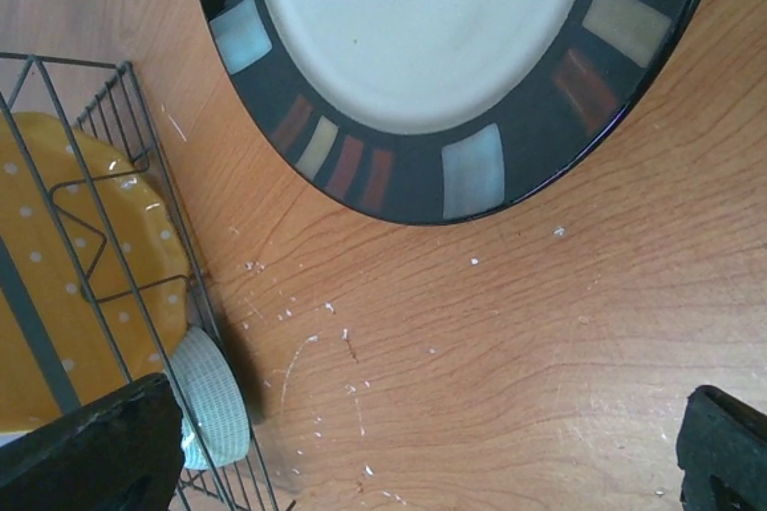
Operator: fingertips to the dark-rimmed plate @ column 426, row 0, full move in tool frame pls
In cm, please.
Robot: Your fingertips get to the dark-rimmed plate @ column 426, row 0 if you move the hand 0.2 cm to the left, 5.8 cm up and 12.6 cm forward.
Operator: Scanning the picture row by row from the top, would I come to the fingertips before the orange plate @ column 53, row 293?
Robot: No.
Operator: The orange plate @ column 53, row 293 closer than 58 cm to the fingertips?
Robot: yes
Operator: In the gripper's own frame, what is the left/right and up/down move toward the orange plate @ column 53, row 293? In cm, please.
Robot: To center the orange plate @ column 53, row 293 on the tool axis, the gripper moves 22.8 cm to the left and 10.9 cm down.
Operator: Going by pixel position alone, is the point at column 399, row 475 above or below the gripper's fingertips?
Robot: In the photo, the point at column 399, row 475 is below the gripper's fingertips.
